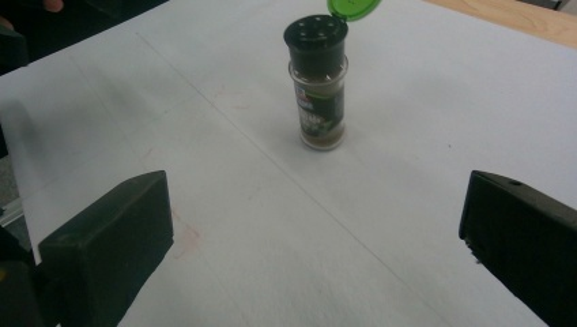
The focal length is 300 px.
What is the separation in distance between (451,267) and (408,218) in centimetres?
4.1

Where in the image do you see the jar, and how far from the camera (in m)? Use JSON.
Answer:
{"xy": [317, 87], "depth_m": 0.203}

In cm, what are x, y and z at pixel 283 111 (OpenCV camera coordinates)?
(-0.4, -5.2, 29.8)

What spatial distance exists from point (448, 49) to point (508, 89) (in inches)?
3.00

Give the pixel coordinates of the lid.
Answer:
(354, 7)

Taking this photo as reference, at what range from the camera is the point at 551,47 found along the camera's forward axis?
0.983ft

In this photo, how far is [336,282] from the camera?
0.647 ft

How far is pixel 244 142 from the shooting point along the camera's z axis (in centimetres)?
28.0

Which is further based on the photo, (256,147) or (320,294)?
(256,147)

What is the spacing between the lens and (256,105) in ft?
1.009

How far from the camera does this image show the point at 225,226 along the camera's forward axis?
0.762ft

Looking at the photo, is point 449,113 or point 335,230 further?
point 449,113

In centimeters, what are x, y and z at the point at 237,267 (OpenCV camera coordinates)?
(-3.6, 7.5, 21.2)

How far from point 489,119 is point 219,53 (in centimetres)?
30.2

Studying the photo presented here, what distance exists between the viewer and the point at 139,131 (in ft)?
1.011

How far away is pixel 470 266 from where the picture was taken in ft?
0.629

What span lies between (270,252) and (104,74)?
32.9 cm

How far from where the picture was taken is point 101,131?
1.036 ft

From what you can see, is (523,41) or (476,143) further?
(523,41)
